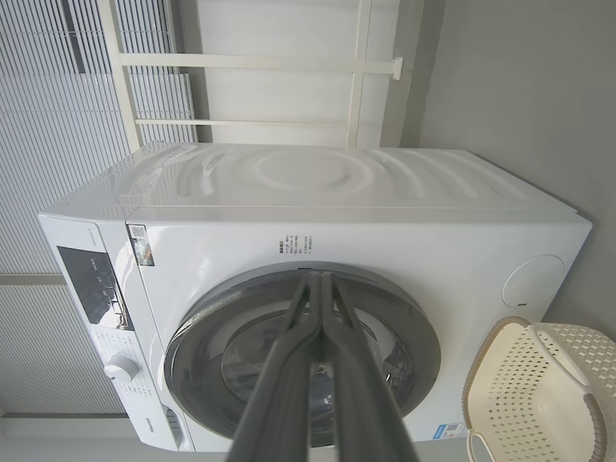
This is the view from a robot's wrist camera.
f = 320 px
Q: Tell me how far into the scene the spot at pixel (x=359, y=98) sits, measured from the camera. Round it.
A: 105 centimeters
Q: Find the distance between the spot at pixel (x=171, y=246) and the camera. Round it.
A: 42 centimeters
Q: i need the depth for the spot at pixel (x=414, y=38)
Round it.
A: 93 centimeters
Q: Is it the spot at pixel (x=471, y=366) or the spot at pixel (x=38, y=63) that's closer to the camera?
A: The spot at pixel (x=471, y=366)
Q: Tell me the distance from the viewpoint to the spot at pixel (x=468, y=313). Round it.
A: 51 centimeters
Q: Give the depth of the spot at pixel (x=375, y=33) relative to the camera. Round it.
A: 106 centimeters
